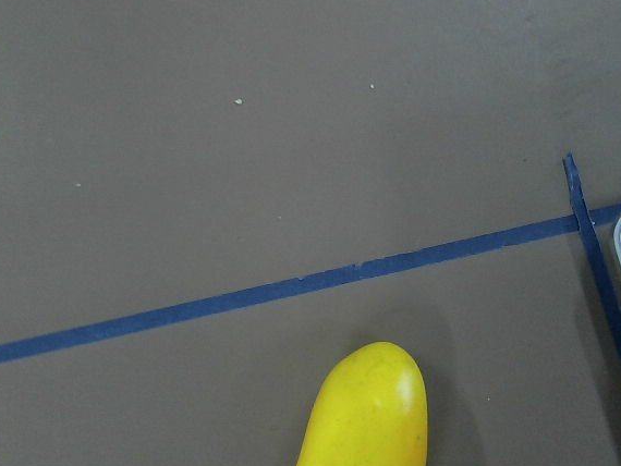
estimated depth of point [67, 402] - 27.0 centimeters.
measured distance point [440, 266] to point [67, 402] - 21.6 centimeters.
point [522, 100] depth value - 29.8 centimeters.
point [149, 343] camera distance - 27.5 centimeters.
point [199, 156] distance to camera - 29.3 centimeters.
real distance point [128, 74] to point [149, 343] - 15.7 centimeters.
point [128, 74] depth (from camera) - 30.0 centimeters.
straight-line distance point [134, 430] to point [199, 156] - 15.5 centimeters.
